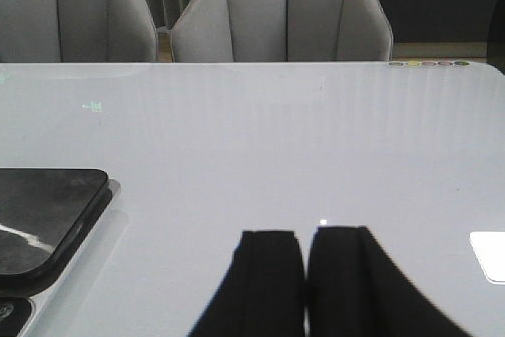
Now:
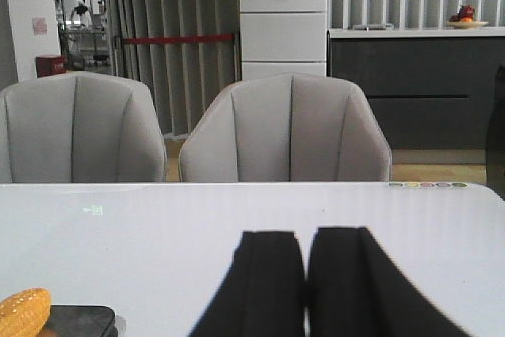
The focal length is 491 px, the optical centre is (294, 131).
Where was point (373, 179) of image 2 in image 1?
[373, 59]
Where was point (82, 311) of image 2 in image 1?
[74, 173]
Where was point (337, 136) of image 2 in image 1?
[336, 17]
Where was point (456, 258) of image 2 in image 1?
[455, 130]
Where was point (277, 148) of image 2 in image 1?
[273, 30]
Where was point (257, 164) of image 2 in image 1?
[252, 47]
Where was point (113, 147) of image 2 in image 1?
[101, 28]
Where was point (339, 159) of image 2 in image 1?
[338, 41]
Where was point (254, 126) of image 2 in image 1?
[248, 6]
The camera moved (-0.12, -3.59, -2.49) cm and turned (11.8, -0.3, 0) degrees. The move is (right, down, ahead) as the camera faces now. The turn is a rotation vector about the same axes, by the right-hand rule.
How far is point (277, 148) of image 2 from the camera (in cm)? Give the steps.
In image 1: (273, 30)
Lens distortion: small
With the camera's turn undone = (273, 30) rotated by (-11.8, 0.3, 0) degrees = (276, 133)
Parallax in y = 133 - 148 = -15 px
Pixels from centre = 133 - 131 = 2 px
Depth = (focal length * move down - pixels from centre * move ahead) / parallax = (491 * (-3.59) - 2 * (-2.49)) / (-15) = (-1762.69 - (-4.98)) / (-15) = -1757.71 / (-15) = 117.2 cm
